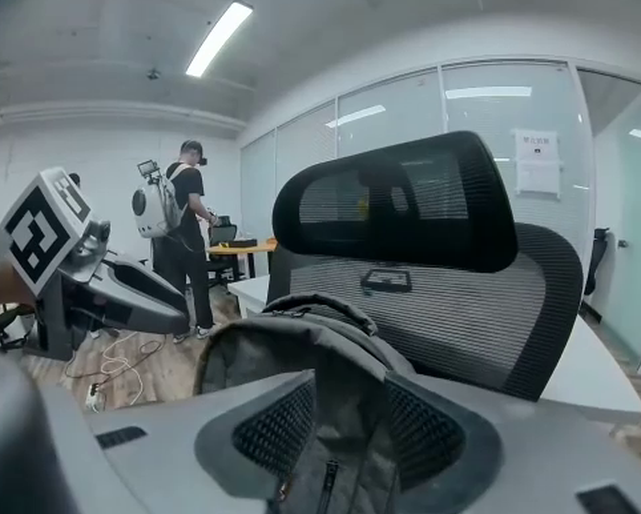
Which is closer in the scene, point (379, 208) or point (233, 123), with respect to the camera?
point (379, 208)

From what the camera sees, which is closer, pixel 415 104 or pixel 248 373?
pixel 248 373

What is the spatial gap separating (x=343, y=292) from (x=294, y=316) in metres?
0.115

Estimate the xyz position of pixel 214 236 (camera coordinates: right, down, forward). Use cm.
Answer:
(-163.3, -33.6, 298.5)

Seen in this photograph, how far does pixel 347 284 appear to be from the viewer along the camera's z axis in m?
0.318

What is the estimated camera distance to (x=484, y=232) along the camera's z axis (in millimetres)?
150

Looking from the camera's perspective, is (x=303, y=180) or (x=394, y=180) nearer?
(x=394, y=180)

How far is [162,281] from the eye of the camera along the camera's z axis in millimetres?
221

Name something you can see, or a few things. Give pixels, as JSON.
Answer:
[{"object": "person", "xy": [184, 235]}]

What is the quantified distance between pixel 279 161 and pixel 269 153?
1.040 feet

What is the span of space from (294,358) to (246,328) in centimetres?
7.1

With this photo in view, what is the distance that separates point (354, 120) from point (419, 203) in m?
2.094

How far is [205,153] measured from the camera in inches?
122.16

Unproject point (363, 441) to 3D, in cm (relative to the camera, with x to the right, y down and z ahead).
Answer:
(3.9, 18.8, 15.2)

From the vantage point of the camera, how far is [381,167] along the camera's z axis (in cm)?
26.4

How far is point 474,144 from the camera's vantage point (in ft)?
0.494

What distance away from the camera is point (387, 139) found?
1.628m

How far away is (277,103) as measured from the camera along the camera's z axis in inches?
101.77
